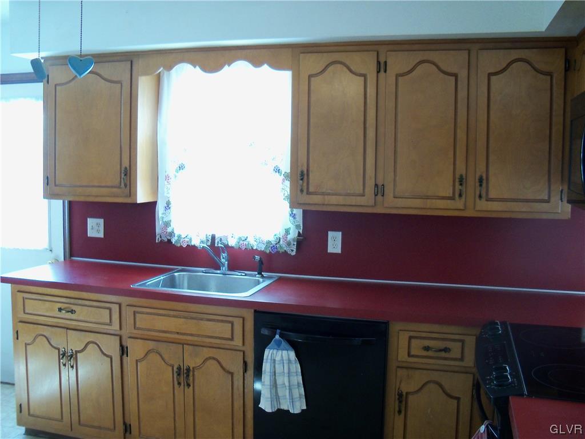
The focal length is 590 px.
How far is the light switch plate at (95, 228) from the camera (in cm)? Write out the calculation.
Opposite edges: (95, 218), (95, 237)
Physical size ≈ 11.9 cm
Size in the image = 237 − 218 = 19 px
Depth = focal length × physical size / size in the image = 590 × 11.9 / 19 = 369.5 cm
